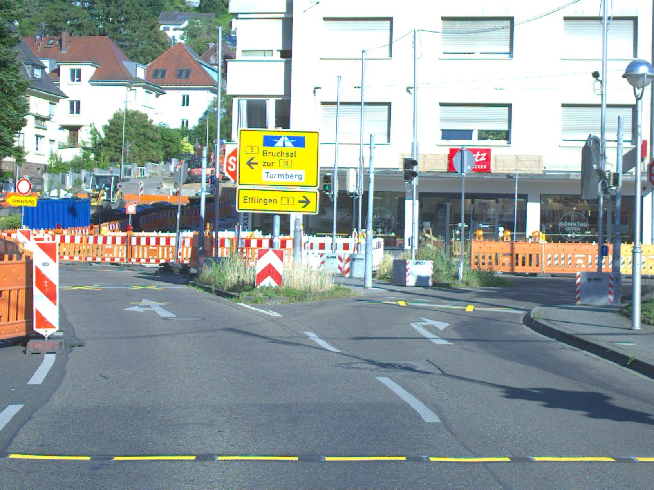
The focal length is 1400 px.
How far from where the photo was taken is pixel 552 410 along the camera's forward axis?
1162 cm

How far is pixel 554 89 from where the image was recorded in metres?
48.1

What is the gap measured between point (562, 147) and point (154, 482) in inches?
1620

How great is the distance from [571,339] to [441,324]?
2.49 metres

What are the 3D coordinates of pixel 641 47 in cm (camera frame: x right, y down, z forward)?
(1071, -669, 4779)

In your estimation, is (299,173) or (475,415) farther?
(299,173)

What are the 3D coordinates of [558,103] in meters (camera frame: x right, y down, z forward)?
(7.95, -4.85, 48.11)

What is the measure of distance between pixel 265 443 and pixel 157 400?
2.42 meters

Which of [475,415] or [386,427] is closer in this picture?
[386,427]

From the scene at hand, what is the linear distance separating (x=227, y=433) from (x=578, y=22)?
132 feet

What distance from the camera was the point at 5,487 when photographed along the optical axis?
8.06 m

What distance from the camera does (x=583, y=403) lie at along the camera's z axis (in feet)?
39.8

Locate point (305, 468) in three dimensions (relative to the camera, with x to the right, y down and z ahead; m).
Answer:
(-0.13, 1.39, 8.77)

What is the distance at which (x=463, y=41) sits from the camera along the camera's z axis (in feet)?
161

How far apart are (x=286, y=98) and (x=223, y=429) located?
134ft

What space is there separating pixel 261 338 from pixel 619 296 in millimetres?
9928

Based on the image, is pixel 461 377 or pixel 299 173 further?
pixel 299 173

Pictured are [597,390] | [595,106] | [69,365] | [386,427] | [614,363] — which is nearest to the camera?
[386,427]

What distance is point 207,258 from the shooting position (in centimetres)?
3758

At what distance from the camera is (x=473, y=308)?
84.0 feet

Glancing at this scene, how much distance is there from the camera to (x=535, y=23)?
48297 millimetres

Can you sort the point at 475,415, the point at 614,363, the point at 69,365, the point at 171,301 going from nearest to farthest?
1. the point at 475,415
2. the point at 69,365
3. the point at 614,363
4. the point at 171,301

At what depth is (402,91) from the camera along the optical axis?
49138 millimetres
